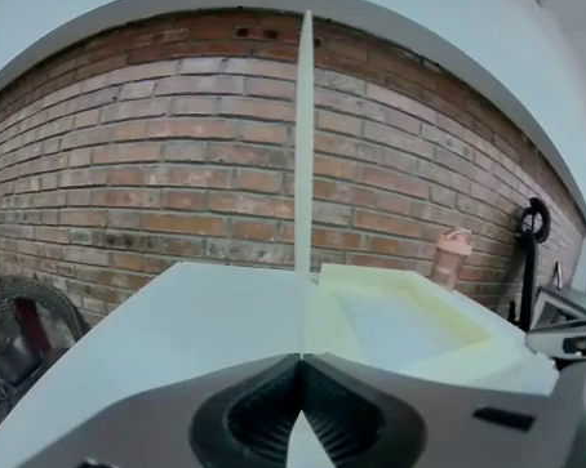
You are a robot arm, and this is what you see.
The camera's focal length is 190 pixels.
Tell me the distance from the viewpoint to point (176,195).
43.2 cm.

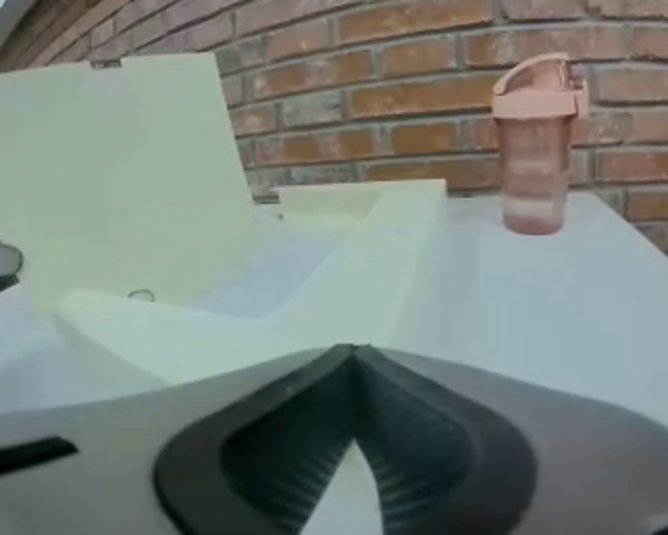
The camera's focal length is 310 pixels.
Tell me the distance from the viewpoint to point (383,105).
41.0 cm.

